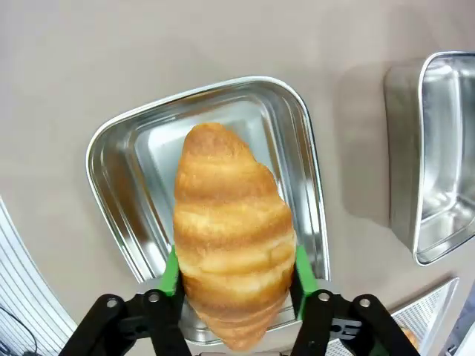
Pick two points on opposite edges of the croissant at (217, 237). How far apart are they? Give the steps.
True size ≈ 5.5 cm
Edges: (175, 245), (293, 224)
Size in pixels = √((293 − 175)² + (245 − 224)²) = 120 px
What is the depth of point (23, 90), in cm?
15.9
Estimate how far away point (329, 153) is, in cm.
20.8
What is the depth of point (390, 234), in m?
0.25
